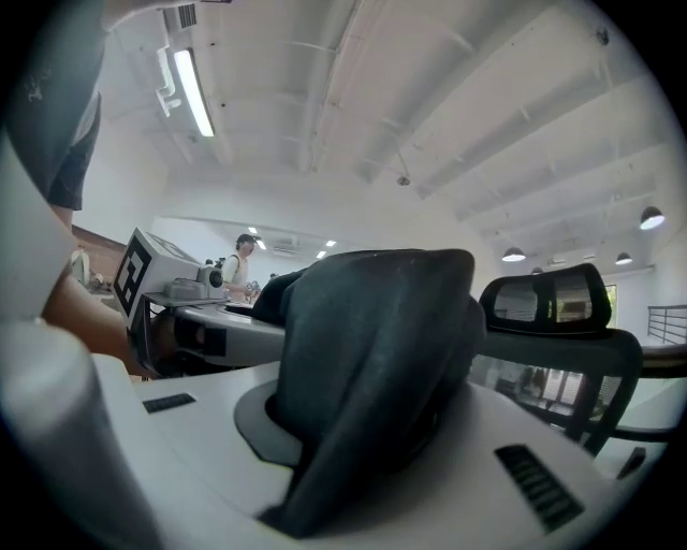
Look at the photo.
the spot at pixel (252,155) depth from viewpoint: 2.36 m
closer: the spot at pixel (224,187) or the spot at pixel (426,218): the spot at pixel (224,187)
estimated 3D distance, the spot at pixel (426,218) to the spot at pixel (252,155): 4.03 m
